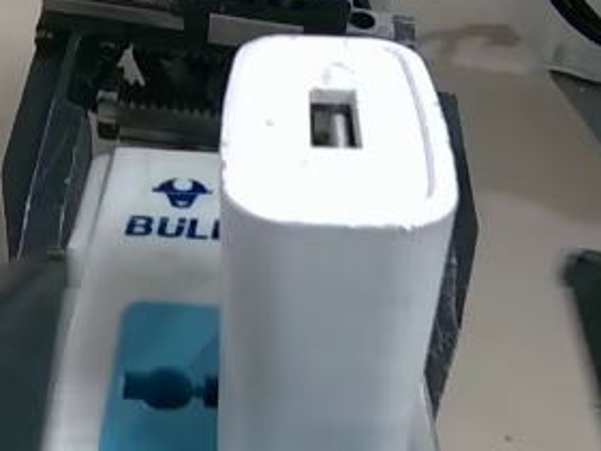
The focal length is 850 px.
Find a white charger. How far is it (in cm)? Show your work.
Position in the image: (336, 157)
Endpoints: (224, 277), (442, 278)
Apparent span = sqrt((442 - 224)**2 + (278 - 277)**2) = 218 px
True span ~ 2.3 cm
Depth = focal length * true span / apparent span = 850 * 2.3 / 218 = 9.0 cm
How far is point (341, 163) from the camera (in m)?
0.091
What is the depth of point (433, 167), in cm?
8.9
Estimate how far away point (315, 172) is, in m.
0.090
